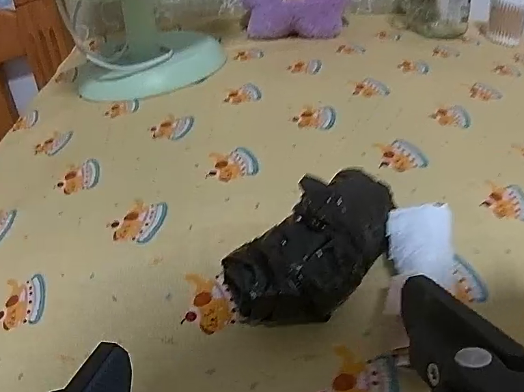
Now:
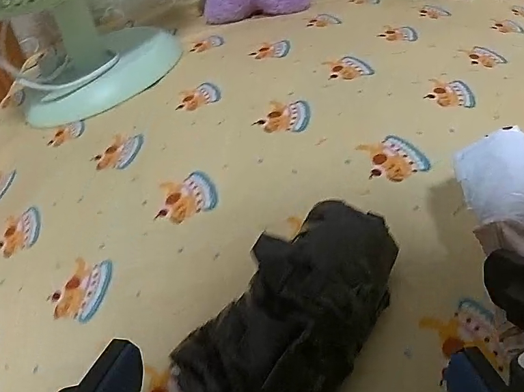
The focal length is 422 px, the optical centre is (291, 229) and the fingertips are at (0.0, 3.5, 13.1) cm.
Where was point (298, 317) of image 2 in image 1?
[329, 232]
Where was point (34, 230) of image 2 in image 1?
[94, 176]
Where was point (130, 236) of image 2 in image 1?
[183, 187]
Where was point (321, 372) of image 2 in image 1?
[340, 276]
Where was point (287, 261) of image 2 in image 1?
[324, 193]
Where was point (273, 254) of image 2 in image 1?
[314, 188]
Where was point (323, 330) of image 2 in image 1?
[344, 246]
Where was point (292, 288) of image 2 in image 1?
[325, 212]
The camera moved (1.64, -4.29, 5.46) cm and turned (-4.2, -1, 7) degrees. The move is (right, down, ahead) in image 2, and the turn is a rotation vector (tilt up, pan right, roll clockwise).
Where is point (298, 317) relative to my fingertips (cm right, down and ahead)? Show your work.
Same point in image 1: (329, 232)
Lens distortion: small
Corrected for the turn = (329, 232) rotated by (4.2, 1, -7) degrees = (335, 196)
Parallax in y = 196 − 317 = -121 px
Pixels from centre = 196 − 229 = -33 px
Depth = (focal length × move down − pixels from centre × move ahead) / parallax = (422 × (-4.29) − (-33) × 5.46) / (-121) = (-1810.38 − (-180.18)) / (-121) = -1630.2 / (-121) = 13.5 cm
Right of the camera = (x − centre x) × depth / focal length = (298 − 291) × 13.5 / 422 = 0.2 cm
Down from the camera = (y − centre y) × depth / focal length = (317 − 229) × 13.5 / 422 = 2.8 cm
Offset = (right, down, depth) − fingertips = (0.2, 2.8, 13.5) − (0.0, 3.5, 13.1) = (0.2, -0.7, 0.4) cm
Between the fingers? maybe
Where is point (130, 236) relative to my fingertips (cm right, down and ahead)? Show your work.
Same point in image 1: (183, 187)
Lens distortion: small
Corrected for the turn = (183, 187) rotated by (4.2, 1, -7) degrees = (184, 169)
Parallax in y = 169 − 236 = -67 px
Pixels from centre = 169 − 229 = -60 px
Depth = (focal length × move down − pixels from centre × move ahead) / parallax = (422 × (-4.29) − (-60) × 5.46) / (-67) = (-1810.38 − (-327.6)) / (-67) = -1482.78 / (-67) = 22.1 cm
Right of the camera ≈ -8.9 cm
Down from the camera ≈ 0.4 cm
Offset = (right, down, depth) − fingertips = (-8.9, 0.4, 22.1) − (0.0, 3.5, 13.1) = (-8.9, -3.1, 9.0) cm
Between the fingers? no
